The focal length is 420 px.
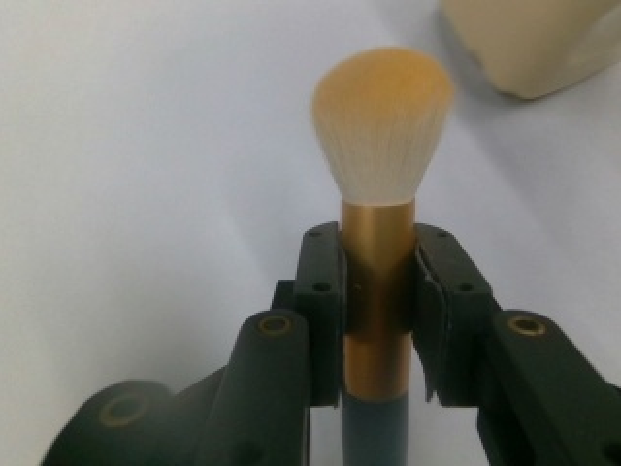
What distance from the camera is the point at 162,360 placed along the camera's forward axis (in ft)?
0.561

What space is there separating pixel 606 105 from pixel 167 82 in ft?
0.704

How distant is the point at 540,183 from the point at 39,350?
0.224 meters

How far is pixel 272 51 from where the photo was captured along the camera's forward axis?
0.211 meters

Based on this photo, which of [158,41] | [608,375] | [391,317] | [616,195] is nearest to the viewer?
[391,317]

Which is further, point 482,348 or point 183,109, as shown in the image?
point 183,109

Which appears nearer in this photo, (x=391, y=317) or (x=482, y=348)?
(x=482, y=348)

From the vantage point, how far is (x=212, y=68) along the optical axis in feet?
0.686

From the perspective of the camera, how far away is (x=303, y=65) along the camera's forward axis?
8.21 inches

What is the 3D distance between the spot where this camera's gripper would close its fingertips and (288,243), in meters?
0.076

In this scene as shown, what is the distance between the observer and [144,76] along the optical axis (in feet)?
0.685

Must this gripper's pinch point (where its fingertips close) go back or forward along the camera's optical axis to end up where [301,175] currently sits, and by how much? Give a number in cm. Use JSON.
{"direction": "forward", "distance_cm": 8.0}

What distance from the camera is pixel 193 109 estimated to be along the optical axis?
203mm

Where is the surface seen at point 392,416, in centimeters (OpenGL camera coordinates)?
(2.1, -4.7, -10.7)

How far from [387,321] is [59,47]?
0.217 m

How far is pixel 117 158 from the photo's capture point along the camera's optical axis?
19.7 cm

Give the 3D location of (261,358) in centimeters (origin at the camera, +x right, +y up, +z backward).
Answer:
(-0.7, -1.9, -6.4)

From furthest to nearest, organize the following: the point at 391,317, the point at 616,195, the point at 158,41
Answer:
the point at 158,41 → the point at 616,195 → the point at 391,317

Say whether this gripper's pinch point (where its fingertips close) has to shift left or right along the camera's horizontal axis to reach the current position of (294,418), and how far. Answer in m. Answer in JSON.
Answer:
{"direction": "left", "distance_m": 0.018}

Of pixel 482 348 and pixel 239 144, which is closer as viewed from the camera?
pixel 482 348

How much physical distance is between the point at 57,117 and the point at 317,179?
12.6 centimetres

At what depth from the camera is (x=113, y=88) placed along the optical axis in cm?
20.7

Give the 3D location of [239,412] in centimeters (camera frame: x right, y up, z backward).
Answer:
(-0.9, -2.2, -5.3)

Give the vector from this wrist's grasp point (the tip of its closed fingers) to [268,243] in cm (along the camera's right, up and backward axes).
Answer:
(-3.4, 0.2, -7.2)

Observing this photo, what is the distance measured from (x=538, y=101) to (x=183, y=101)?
172 mm

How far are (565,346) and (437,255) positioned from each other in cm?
3.1

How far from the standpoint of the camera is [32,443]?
0.164m
